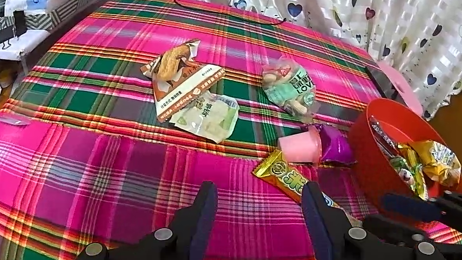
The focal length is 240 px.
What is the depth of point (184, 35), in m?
0.397
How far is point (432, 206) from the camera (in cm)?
15.6
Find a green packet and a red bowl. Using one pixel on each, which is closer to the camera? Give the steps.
Green packet: pixel (210, 117), depth ≈ 25.0 cm
Red bowl: pixel (403, 126), depth ≈ 38.7 cm
Comparison: 25.0 < 38.7
Closer to the camera: green packet
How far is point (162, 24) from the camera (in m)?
0.409
